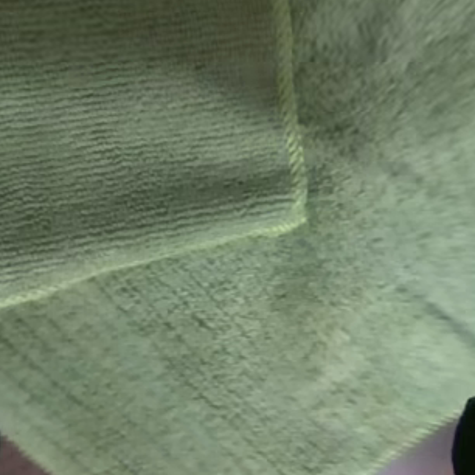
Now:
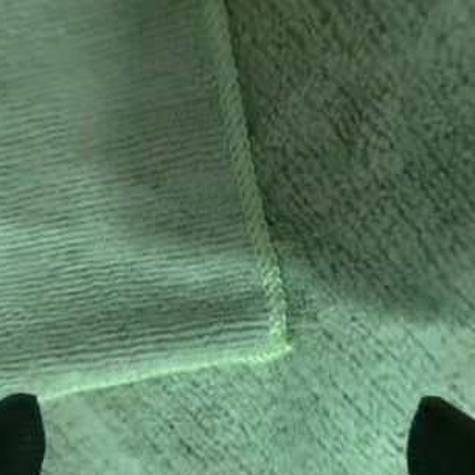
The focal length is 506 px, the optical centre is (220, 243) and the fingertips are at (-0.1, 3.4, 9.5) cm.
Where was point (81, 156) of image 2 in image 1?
[121, 29]
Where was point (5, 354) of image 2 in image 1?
[31, 237]
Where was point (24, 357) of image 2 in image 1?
[55, 239]
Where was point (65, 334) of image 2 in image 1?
[100, 213]
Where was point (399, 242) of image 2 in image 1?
[402, 127]
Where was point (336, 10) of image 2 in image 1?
out of view
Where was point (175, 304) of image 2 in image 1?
[208, 183]
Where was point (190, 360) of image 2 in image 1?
[223, 233]
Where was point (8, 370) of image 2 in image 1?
[38, 252]
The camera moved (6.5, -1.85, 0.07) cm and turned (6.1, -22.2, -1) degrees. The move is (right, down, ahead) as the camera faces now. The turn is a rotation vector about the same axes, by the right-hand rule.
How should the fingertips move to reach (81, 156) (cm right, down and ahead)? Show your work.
In image 1: (121, 29)
Lens distortion: small
Without the rotation = (121, 29) rotated by (-6.1, 22.2, 1) degrees = (323, 90)
Disparity in x = 323 − 81 = 242 px
Pixels from centre = 323 − 220 = 103 px
Depth = (focal length × move right − pixels from centre × move ahead) ÷ disparity = (506 × 6.5 − 103 × 0.07) ÷ 242 = (3289 − 7.21) ÷ 242 = 3281.79 ÷ 242 = 13.6 cm
Right of the camera = (x − centre x) × depth ÷ focal length = (81 − 220) × 13.6 ÷ 506 = -3.7 cm
Down from the camera = (y − centre y) × depth ÷ focal length = (156 − 243) × 13.6 ÷ 506 = -2.3 cm
From the fingertips = (right, down, depth) − fingertips = (-3.7, -2.3, 13.6) − (-0.1, 3.4, 9.5) = (-3.6, -5.7, 4.1) cm
Between the fingers? no
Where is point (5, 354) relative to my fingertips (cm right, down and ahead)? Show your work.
In image 1: (31, 237)
Lens distortion: small
Without the rotation = (31, 237) rotated by (-6.1, 22.2, 1) degrees = (235, 289)
Disparity in x = 235 − 5 = 230 px
Pixels from centre = 235 − 220 = 15 px
Depth = (focal length × move right − pixels from centre × move ahead) ÷ disparity = (506 × 6.5 − 15 × 0.07) ÷ 230 = (3289 − 1.05) ÷ 230 = 3287.95 ÷ 230 = 14.3 cm
Right of the camera = (x − centre x) × depth ÷ focal length = (5 − 220) × 14.3 ÷ 506 = -6.1 cm
Down from the camera = (y − centre y) × depth ÷ focal length = (354 − 243) × 14.3 ÷ 506 = 3.1 cm
From the fingertips = (right, down, depth) − fingertips = (-6.1, 3.1, 14.3) − (-0.1, 3.4, 9.5) = (-6.0, -0.3, 4.8) cm
Between the fingers? no
